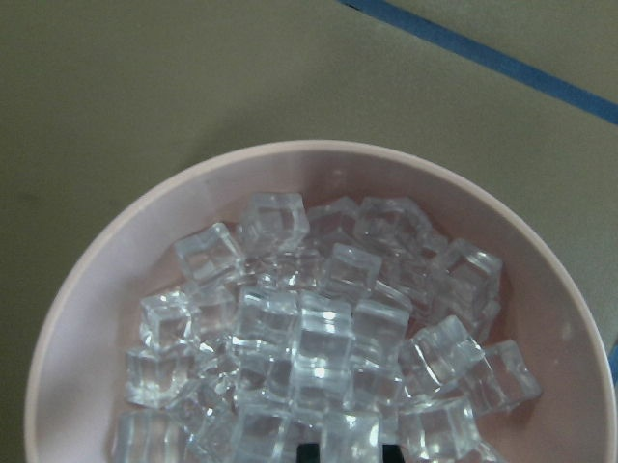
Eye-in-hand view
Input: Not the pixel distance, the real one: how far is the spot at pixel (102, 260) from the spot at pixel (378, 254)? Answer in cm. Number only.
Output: 10.8
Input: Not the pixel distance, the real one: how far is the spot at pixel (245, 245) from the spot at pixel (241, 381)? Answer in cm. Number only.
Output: 5.8
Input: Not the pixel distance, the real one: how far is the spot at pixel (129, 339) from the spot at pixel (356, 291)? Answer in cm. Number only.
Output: 10.2
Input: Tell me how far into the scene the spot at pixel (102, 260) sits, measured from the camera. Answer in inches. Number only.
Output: 6.1
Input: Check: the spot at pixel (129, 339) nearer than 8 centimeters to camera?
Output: no
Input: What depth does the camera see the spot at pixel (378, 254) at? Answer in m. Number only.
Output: 0.192
